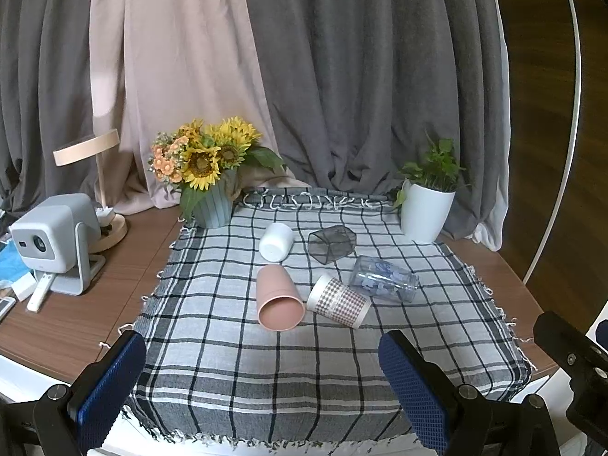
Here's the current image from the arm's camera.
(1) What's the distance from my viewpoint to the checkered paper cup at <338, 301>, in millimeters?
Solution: 431 millimeters
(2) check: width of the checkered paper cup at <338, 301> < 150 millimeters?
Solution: yes
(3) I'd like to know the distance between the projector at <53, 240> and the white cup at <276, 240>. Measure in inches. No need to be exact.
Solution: 18 inches
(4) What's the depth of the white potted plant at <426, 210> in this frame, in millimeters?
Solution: 603 millimeters
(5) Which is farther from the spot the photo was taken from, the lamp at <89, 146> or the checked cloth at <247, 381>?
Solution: the lamp
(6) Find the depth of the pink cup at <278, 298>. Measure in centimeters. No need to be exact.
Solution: 46 centimeters
